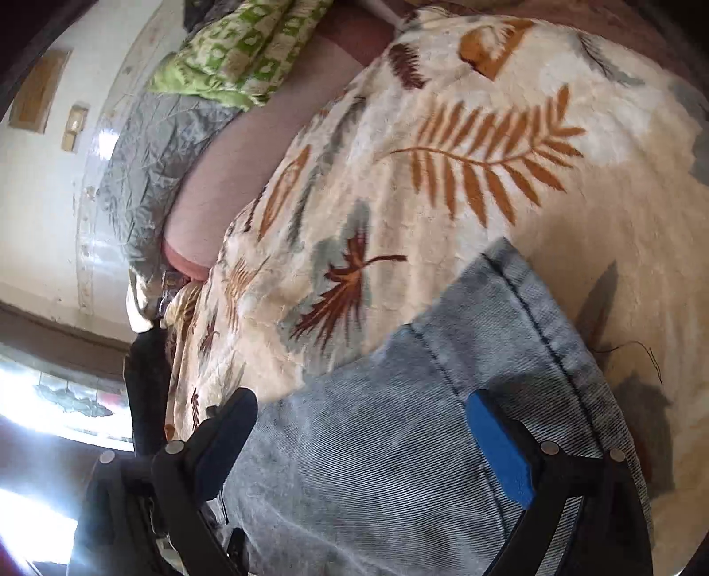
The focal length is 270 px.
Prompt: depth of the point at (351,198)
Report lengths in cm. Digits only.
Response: 23.9

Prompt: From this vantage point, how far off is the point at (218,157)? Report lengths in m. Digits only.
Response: 0.451

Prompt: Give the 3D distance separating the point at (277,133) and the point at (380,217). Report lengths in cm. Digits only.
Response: 40.4

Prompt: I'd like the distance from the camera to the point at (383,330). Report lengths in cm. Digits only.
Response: 17.8

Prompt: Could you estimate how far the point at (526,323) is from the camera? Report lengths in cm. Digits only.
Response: 9.7

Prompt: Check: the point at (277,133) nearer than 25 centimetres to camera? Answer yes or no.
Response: No

